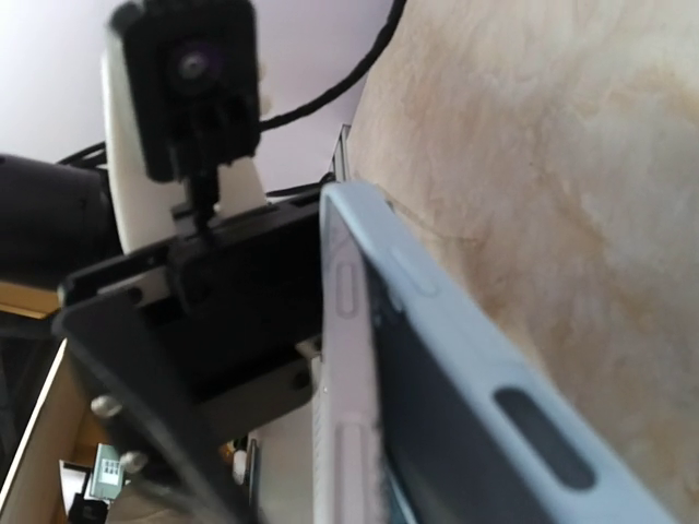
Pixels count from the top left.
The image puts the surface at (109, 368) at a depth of 12.4 cm.
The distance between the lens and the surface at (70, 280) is 16.0 cm.
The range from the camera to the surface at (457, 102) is 29.9 cm.
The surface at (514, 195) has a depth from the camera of 21.4 cm.
